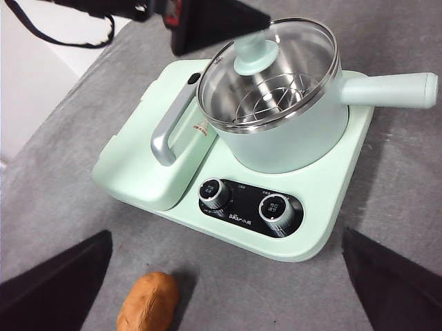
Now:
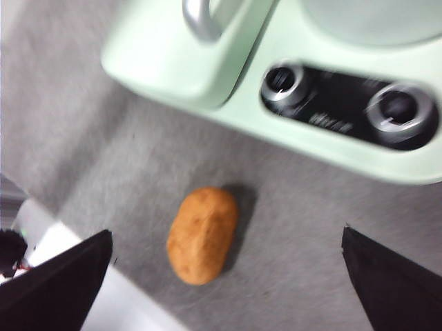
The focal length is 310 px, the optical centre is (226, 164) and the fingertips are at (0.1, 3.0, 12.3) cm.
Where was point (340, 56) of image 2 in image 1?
[248, 176]
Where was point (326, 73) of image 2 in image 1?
[238, 186]
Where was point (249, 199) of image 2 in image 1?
[190, 284]
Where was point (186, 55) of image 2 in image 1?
[151, 172]
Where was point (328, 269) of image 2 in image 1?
out of view
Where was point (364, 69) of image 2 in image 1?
[262, 184]
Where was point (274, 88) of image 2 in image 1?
[205, 195]
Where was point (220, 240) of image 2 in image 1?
[161, 315]
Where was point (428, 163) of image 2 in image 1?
[297, 244]
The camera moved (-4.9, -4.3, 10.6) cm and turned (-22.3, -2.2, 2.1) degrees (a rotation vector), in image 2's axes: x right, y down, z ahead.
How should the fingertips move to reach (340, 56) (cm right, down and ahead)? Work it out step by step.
Match in image 1: (248, 176)
Lens distortion: small
Corrected for the turn = (248, 176) rotated by (22.3, 2.2, -2.1) degrees = (260, 49)
Parallax in x = 260 - 340 = -80 px
Pixels from centre = 260 - 226 = 34 px
Depth = (focal length * move right - pixels from centre * move ahead) / parallax = (310 * (-4.9) - 34 * 10.6) / (-80) = (-1519 - 360.4) / (-80) = -1879.4 / (-80) = 23.5 cm
Right of the camera = (x - centre x) * depth / focal length = (340 - 226) * 23.5 / 310 = 8.6 cm
Down from the camera = (y - centre y) * depth / focal length = (56 - 164) * 23.5 / 310 = -8.2 cm
From the fingertips = (right, down, depth) - fingertips = (8.6, -8.2, 23.5) - (0.1, 3.0, 12.3) = (8.5, -11.2, 11.2) cm
Would closing now pinch that exact spot? no
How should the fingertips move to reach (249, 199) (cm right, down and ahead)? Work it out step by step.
Match in image 1: (190, 284)
Lens distortion: small
Corrected for the turn = (190, 284) rotated by (22.3, 2.2, -2.1) degrees = (206, 159)
Parallax in x = 206 - 249 = -43 px
Pixels from centre = 206 - 226 = -20 px
Depth = (focal length * move right - pixels from centre * move ahead) / parallax = (310 * (-4.9) - (-20) * 10.6) / (-43) = (-1519 - (-212)) / (-43) = -1307 / (-43) = 30.4 cm
Right of the camera = (x - centre x) * depth / focal length = (249 - 226) * 30.4 / 310 = 2.3 cm
Down from the camera = (y - centre y) * depth / focal length = (199 - 164) * 30.4 / 310 = 3.4 cm
From the fingertips = (right, down, depth) - fingertips = (2.3, 3.4, 30.4) - (0.1, 3.0, 12.3) = (2.2, 0.4, 18.1) cm
Would closing now pinch that exact spot? no
